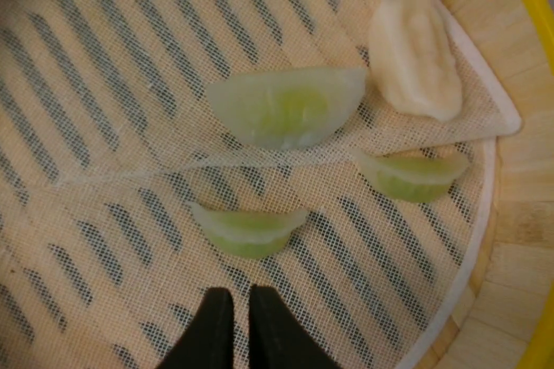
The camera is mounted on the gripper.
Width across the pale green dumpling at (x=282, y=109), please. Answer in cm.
3.3
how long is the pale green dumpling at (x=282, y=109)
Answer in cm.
6.1
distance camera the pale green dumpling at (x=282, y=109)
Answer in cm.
19.9
